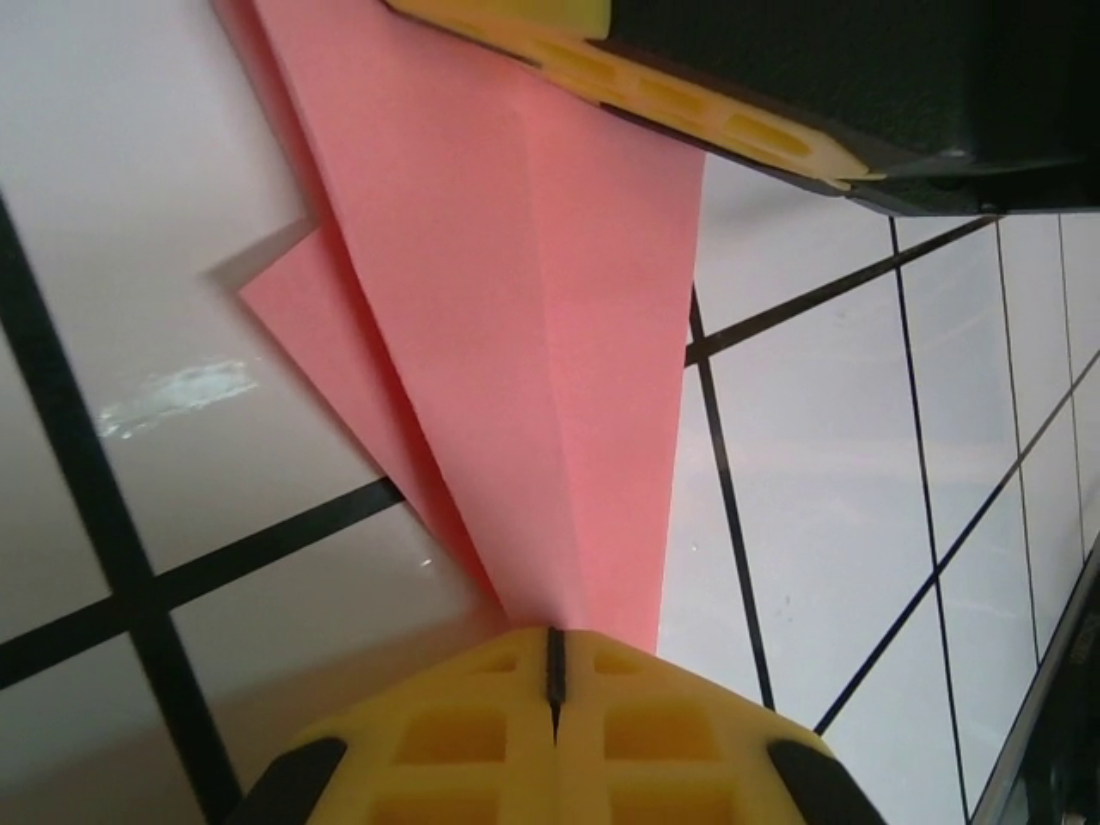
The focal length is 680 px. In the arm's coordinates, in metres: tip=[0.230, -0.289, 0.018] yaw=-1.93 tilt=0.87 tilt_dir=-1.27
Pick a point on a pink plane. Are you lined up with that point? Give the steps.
Pink plane: at (550, 344)
Spot straight below the gripper: (512, 648)
Gap right in the image: about 0.005 m
Gap up in the image: about 0.046 m
Image right, in the arm's axes = (cos(yaw), sin(yaw)) = (cos(-1.93), sin(-1.93)) = (-0.352, -0.936)
Image up, in the arm's axes = (-sin(yaw), cos(yaw)) = (0.936, -0.352)
Move = gap right * image right + gap up * image up = 0.005 * (-0.352, -0.936) + 0.046 * (0.936, -0.352) = (0.041, -0.021) m
Goal = tip + move = (0.230, -0.289) + (0.041, -0.021) = (0.271, -0.310) m
Length of the move = sqrt(0.041^2 + (-0.021)^2) = 0.046 m
Lined up (within 0.02 m)? 0.046 >= 0.02, so no
